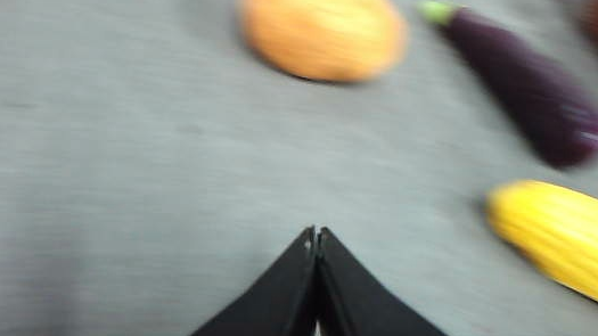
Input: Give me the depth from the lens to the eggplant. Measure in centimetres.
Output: 30.7 centimetres.
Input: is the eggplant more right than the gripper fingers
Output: Yes.
